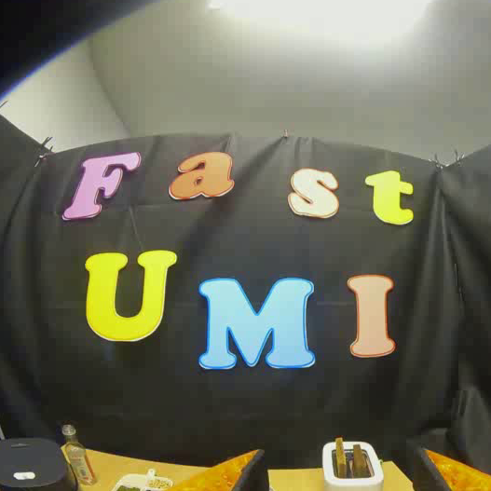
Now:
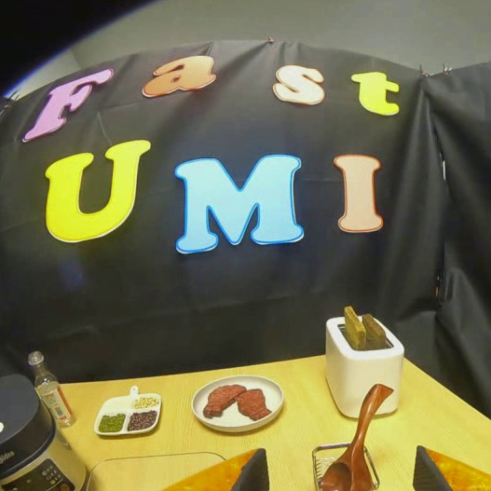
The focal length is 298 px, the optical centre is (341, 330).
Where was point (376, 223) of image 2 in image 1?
[388, 347]
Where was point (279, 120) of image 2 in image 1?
[295, 233]
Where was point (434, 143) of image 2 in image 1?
[448, 251]
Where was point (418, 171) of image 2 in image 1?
[433, 284]
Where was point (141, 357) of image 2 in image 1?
[161, 447]
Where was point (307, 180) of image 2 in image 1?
[321, 304]
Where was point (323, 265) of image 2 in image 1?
[334, 387]
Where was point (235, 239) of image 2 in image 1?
[251, 361]
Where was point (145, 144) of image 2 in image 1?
[172, 257]
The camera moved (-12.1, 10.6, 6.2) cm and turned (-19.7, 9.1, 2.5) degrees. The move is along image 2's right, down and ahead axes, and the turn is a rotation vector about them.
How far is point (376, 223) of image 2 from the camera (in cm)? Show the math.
Same point in image 1: (388, 347)
Lens distortion: too large to triangulate
Depth ≈ 96.3 cm
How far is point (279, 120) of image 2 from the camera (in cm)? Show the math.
Same point in image 1: (295, 233)
Lens distortion: too large to triangulate
Depth ≈ 69.1 cm
